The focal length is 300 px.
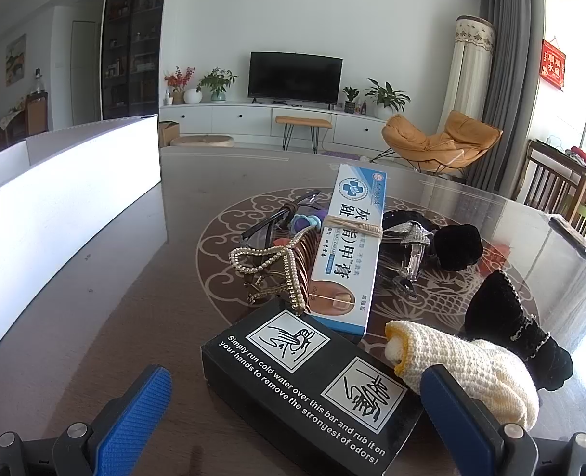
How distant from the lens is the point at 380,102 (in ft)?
8.46

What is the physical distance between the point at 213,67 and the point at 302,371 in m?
3.20

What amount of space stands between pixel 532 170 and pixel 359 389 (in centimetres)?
261.0

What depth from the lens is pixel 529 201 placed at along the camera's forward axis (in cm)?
180.8

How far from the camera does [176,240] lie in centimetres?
27.3

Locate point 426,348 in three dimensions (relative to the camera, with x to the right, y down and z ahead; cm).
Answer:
(5.6, 4.4, 10.9)

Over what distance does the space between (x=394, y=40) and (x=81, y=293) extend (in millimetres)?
3164

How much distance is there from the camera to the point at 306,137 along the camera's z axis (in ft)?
8.90

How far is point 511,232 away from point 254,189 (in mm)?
414

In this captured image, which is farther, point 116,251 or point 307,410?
point 116,251

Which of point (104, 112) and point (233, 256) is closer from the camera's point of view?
point (233, 256)

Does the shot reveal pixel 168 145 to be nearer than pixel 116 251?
No

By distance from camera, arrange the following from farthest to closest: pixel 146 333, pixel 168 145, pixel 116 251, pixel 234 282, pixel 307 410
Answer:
pixel 168 145, pixel 116 251, pixel 234 282, pixel 146 333, pixel 307 410

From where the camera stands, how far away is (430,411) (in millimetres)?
83

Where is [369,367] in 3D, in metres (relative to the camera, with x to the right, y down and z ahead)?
(0.036, 0.060, 0.126)

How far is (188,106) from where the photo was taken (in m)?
2.67

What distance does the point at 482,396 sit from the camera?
0.325ft

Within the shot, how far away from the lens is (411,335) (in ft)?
0.37

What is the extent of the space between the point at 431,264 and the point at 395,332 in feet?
0.60

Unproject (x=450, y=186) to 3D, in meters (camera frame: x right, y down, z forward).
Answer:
(0.325, -0.117, 0.553)

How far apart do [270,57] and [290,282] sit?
298.1 cm

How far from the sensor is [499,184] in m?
2.15

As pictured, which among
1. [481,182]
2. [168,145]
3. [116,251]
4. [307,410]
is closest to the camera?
[307,410]
